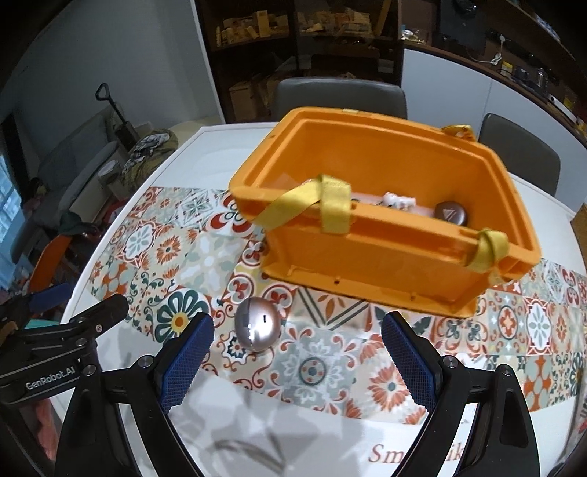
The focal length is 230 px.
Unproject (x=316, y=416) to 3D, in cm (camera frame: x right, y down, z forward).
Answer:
(2.1, 17.6, 19.6)

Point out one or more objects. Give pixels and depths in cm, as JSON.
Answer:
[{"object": "round mouse", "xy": [258, 324], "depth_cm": 23.2}]

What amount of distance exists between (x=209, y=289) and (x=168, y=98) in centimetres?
172.4

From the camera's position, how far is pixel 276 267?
0.927 ft

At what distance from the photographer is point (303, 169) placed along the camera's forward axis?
1.054 feet

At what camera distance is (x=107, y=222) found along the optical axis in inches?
48.70

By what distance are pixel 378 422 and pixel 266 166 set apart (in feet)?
0.974

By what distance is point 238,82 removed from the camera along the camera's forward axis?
96.6 cm

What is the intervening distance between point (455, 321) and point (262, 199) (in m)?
0.274

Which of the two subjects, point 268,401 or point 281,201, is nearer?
point 281,201

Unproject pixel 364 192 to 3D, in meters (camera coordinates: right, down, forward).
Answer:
(0.108, -0.097, 0.344)

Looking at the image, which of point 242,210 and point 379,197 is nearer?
point 242,210

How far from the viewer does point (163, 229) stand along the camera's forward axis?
1.217 ft

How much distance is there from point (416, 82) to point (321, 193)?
865mm

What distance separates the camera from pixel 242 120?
1088 mm

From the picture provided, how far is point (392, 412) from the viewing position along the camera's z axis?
187 millimetres

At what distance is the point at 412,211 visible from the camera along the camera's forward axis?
12.66 inches

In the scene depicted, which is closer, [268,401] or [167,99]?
[268,401]
